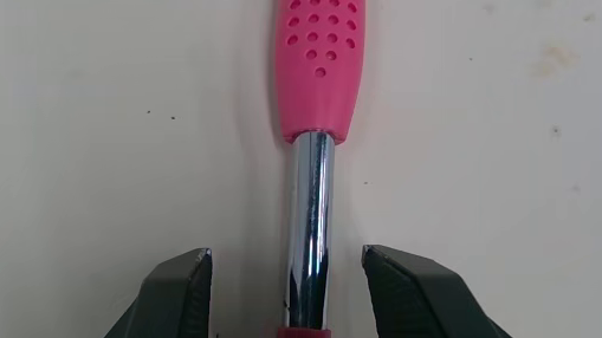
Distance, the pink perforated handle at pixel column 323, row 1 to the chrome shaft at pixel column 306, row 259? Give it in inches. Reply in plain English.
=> Going straight from the pink perforated handle at pixel column 323, row 1 to the chrome shaft at pixel column 306, row 259 covers 2.4 in.
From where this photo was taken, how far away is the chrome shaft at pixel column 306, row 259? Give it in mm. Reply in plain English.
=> In this image, the depth of the chrome shaft at pixel column 306, row 259 is roughly 104 mm.
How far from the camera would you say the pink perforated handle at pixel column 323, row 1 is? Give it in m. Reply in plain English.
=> The camera sees the pink perforated handle at pixel column 323, row 1 at a depth of 0.108 m.
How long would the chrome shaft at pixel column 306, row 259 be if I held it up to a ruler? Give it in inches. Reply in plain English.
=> Physically, the chrome shaft at pixel column 306, row 259 is about 1.7 in in length.
